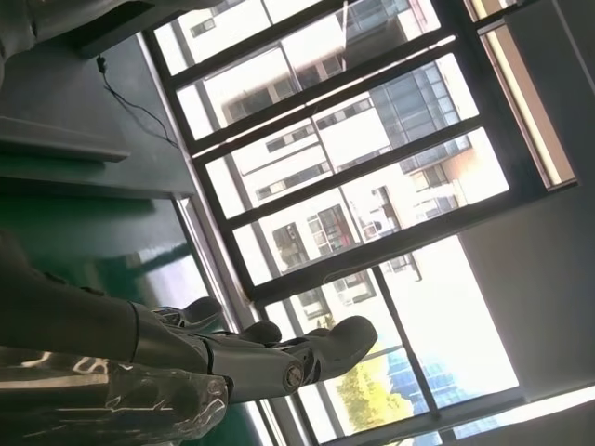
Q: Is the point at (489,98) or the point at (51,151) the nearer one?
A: The point at (51,151).
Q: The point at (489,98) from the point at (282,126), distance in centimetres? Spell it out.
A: One hundred twenty-eight centimetres.
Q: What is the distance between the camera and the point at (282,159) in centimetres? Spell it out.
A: Two hundred seventy-four centimetres.
